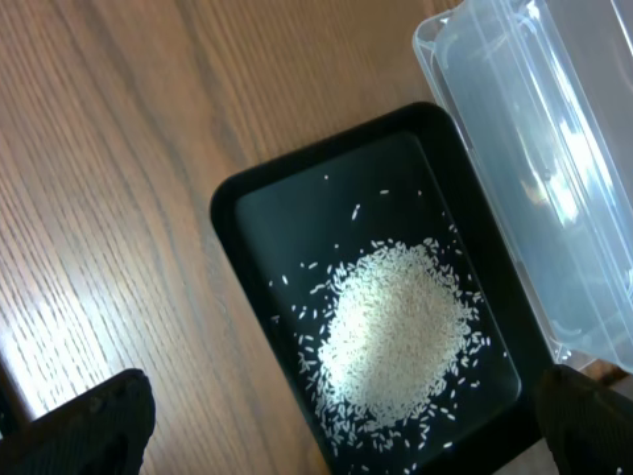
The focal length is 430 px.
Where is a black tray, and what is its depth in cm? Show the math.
Pixel: (281, 209)
Opposite edges: (278, 359), (510, 261)
Size in the image = √((510 - 278)² + (359 - 261)²) = 252 px
Real size ≈ 19.0 cm
Distance = focal length × real size / size in the image = 430 × 19.0 / 252 = 32.4 cm
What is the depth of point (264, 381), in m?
0.305
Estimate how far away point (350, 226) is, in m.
0.324
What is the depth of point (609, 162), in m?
0.371
